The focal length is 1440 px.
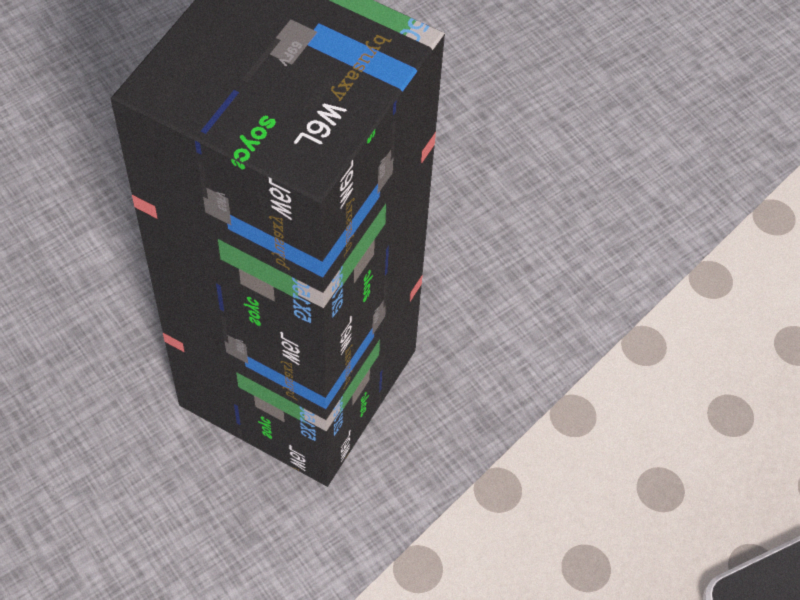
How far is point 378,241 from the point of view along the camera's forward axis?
18.51 inches

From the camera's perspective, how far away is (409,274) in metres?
0.531

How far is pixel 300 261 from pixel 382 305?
3.48 inches

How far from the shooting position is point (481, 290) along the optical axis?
0.621 metres

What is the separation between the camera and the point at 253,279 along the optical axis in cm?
45.8

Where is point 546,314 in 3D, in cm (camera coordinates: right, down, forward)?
(6.3, 0.6, 61.6)

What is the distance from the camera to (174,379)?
1.857 feet

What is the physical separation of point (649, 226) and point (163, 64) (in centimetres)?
28.7

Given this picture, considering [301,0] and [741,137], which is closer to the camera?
[301,0]

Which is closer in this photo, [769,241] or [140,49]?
[769,241]

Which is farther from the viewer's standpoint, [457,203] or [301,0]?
[457,203]

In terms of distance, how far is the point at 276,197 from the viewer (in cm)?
40.8

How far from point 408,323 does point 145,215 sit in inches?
5.51

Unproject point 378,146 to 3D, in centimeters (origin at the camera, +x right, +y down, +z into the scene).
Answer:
(-0.6, -4.5, 42.2)

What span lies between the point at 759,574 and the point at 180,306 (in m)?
0.242

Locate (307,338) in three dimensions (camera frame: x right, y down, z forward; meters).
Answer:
(-0.030, 0.013, 0.472)

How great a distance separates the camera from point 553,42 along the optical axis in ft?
2.269

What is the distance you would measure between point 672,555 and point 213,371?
19.2 centimetres

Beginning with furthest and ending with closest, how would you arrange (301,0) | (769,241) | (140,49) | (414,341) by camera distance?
(140,49), (769,241), (414,341), (301,0)

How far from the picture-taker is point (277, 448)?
567 mm

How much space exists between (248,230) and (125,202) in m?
0.219

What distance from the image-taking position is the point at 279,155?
0.404 metres

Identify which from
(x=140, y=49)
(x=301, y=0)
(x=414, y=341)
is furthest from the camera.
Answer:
(x=140, y=49)
